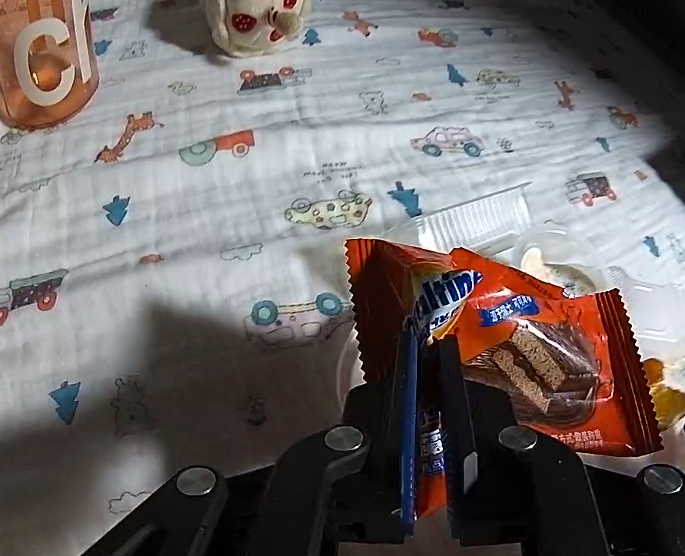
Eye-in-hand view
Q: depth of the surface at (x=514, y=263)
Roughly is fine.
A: about 22 centimeters
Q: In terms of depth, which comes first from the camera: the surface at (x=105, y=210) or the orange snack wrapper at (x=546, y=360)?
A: the orange snack wrapper at (x=546, y=360)
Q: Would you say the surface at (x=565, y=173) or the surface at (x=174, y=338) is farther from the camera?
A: the surface at (x=565, y=173)
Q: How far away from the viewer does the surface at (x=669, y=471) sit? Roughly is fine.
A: about 6 centimeters
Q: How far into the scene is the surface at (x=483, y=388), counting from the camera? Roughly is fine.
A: about 10 centimeters
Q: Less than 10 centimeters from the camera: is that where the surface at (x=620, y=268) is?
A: no
